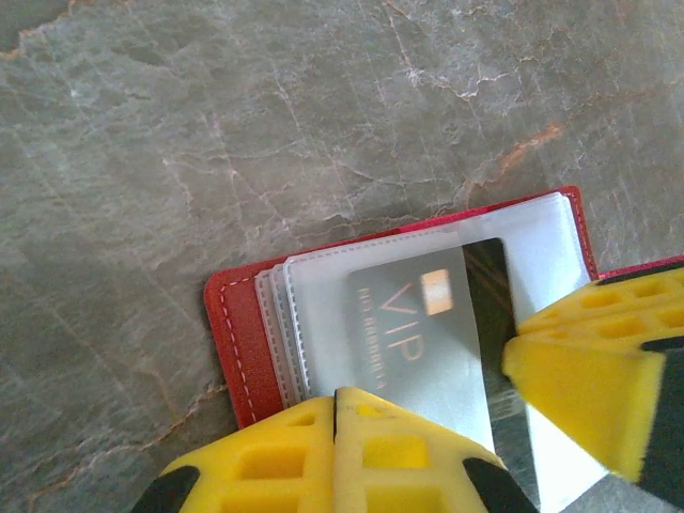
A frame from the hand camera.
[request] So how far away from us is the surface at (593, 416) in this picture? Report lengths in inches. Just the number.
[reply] 4
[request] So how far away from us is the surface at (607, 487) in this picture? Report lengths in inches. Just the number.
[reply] 7
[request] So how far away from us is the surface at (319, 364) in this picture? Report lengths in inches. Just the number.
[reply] 4
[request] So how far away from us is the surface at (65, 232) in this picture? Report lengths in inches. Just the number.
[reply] 3
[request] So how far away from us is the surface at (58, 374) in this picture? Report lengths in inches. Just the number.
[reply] 3
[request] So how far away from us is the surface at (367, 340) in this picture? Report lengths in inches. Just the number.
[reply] 4
